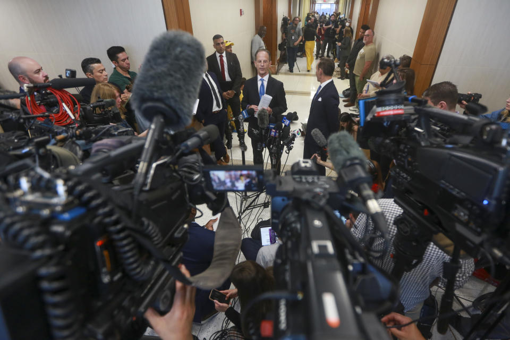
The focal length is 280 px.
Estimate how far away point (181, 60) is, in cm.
104.5
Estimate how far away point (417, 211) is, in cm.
131.4
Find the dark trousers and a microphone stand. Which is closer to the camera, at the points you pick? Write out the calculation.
Dark trousers: pixel (221, 127), depth ≈ 362.1 cm
Microphone stand: pixel (244, 162), depth ≈ 263.4 cm
Comparison: 263.4 < 362.1
Closer: microphone stand
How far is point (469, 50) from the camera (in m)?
2.973
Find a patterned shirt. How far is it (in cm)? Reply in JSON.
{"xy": [419, 272], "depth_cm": 158.0}
